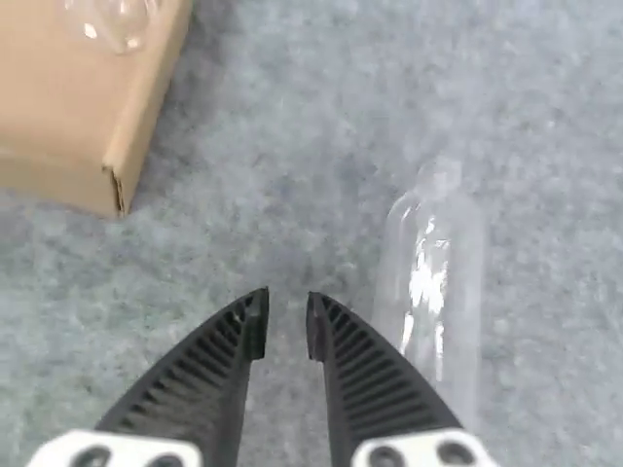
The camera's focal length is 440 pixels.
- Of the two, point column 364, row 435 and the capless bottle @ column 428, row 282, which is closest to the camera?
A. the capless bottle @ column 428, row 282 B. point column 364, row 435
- B
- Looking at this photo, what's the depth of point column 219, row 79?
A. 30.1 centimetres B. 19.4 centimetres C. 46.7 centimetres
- B
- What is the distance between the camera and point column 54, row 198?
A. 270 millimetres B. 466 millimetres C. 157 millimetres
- C
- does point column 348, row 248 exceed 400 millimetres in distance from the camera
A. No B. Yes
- A
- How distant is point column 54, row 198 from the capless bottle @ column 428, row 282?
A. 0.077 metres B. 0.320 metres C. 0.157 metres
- C
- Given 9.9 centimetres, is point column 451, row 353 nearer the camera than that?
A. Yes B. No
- B
